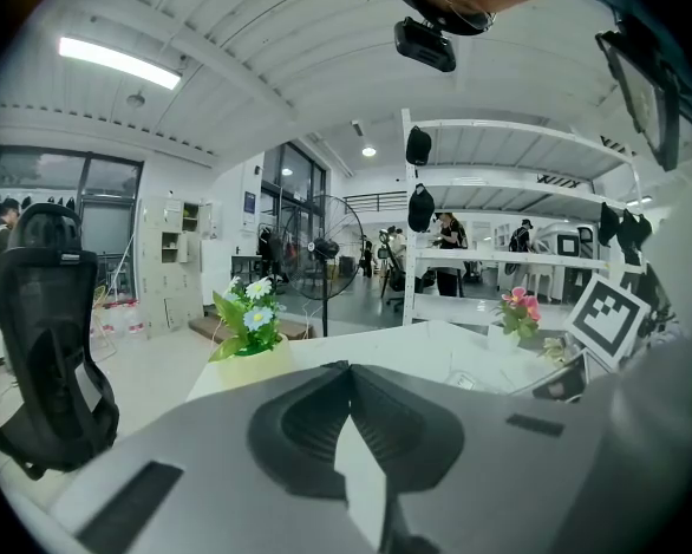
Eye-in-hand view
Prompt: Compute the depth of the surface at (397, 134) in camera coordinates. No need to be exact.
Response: 178 inches

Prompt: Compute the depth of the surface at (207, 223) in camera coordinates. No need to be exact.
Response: 86 inches

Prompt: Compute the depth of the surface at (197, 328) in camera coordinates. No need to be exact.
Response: 76 inches

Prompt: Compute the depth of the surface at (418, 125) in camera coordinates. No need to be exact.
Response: 35 inches

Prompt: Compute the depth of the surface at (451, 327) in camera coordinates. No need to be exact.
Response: 20 inches

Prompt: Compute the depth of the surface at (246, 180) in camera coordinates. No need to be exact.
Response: 127 inches

